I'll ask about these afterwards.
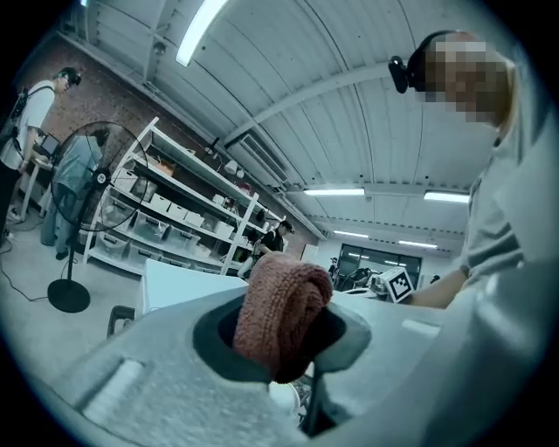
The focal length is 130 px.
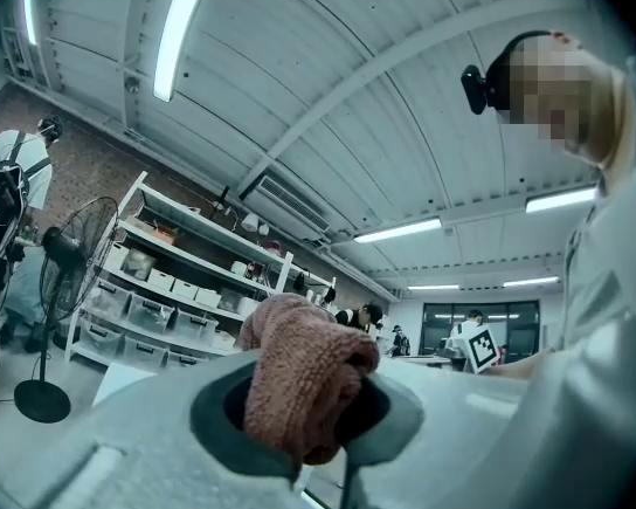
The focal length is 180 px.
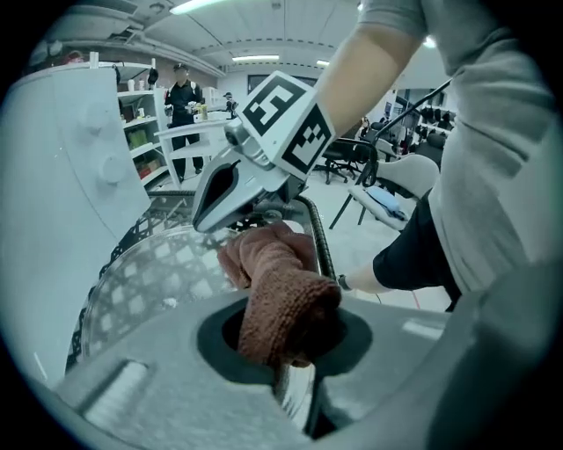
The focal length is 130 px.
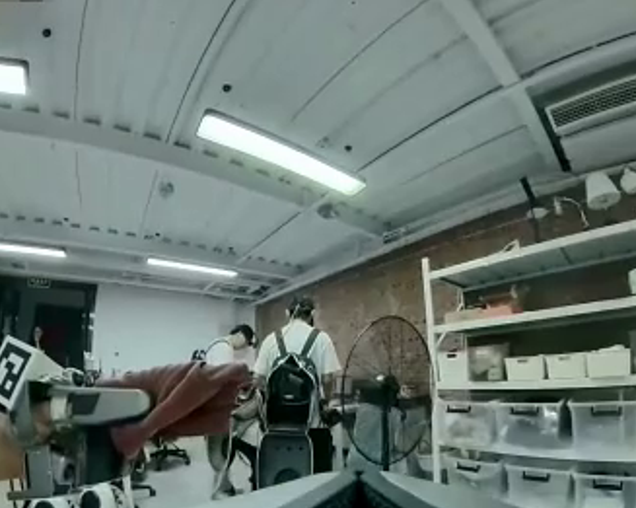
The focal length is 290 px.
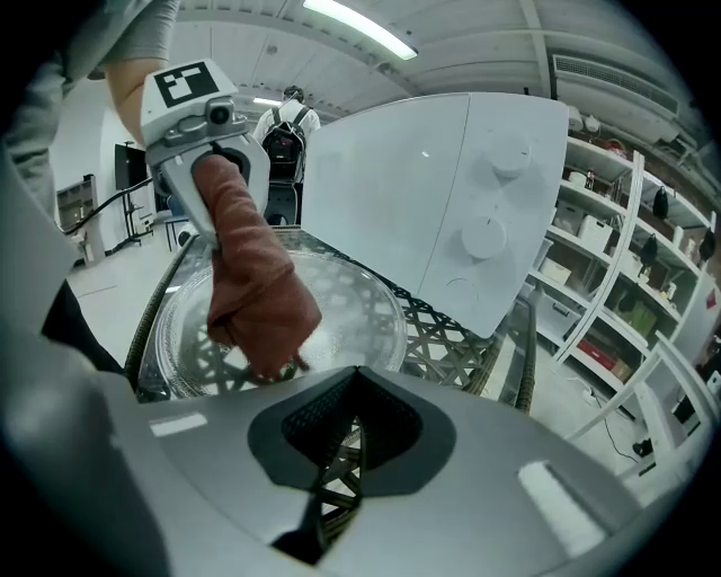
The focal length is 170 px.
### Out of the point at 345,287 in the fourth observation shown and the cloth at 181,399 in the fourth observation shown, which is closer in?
cloth at 181,399 in the fourth observation shown

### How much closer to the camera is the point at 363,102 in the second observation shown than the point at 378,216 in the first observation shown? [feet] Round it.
6

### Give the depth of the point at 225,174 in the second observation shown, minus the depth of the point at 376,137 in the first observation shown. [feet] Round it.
3

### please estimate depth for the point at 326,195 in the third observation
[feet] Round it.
5

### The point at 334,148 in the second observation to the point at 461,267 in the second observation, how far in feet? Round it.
12

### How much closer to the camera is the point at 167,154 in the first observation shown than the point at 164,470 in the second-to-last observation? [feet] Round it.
3

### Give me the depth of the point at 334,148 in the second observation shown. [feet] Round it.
6

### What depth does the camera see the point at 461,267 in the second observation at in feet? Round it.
11

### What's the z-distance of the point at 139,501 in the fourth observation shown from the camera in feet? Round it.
6

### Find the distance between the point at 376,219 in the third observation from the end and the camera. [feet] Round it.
4

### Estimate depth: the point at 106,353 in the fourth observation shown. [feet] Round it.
15

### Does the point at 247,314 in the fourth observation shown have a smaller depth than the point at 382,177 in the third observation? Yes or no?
no

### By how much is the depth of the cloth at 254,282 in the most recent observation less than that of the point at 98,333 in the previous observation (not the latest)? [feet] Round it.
15

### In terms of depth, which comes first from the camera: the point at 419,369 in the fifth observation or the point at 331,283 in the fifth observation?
point at 419,369 in the fifth observation

